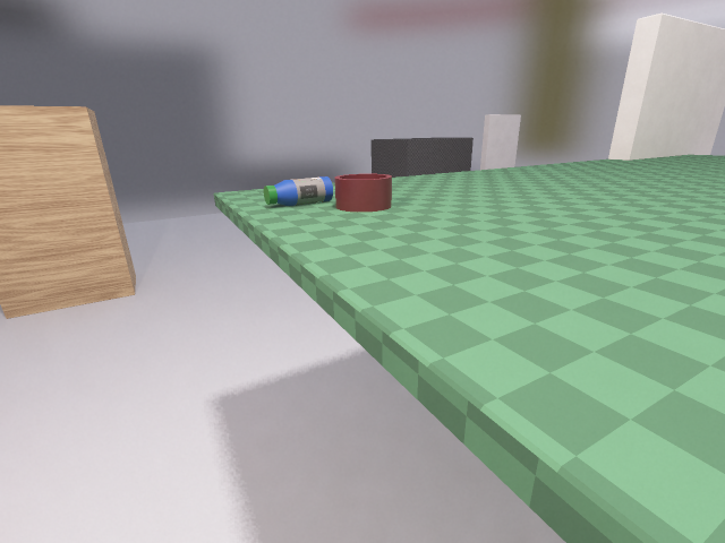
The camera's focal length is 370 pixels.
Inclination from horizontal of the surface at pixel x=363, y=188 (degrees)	90
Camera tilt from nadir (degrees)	69
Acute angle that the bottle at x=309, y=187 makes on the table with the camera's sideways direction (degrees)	32
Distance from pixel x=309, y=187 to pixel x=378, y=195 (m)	0.127
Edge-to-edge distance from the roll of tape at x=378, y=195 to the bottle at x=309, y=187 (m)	0.021
